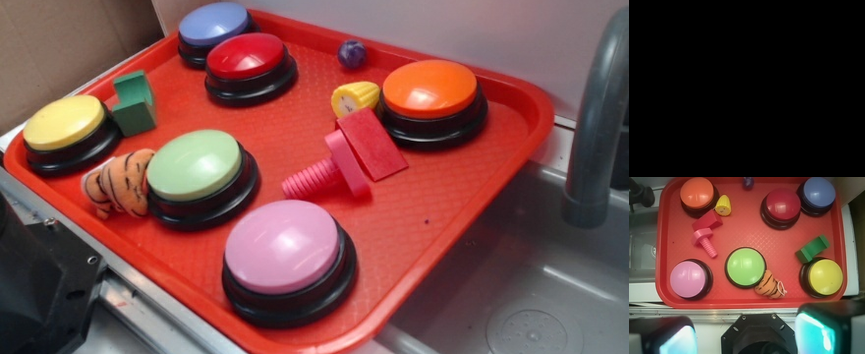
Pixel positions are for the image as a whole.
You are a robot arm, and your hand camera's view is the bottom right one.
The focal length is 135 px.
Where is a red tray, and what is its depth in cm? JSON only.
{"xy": [753, 238], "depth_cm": 29.6}
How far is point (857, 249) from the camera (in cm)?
30.4
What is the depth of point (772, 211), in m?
0.27
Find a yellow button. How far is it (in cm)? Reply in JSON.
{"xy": [826, 277], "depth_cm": 26.0}
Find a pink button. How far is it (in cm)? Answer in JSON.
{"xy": [688, 279], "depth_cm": 25.7}
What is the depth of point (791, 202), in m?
0.27
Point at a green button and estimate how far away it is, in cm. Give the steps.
Position in the image: (745, 266)
Endpoints: (733, 285), (756, 250)
Size in the image = √((756 − 733)² + (285 − 250)²) = 42 px
True size ≈ 8.2 cm
Distance = focal length × true size / size in the image = 135 × 8.2 / 42 = 26.4 cm
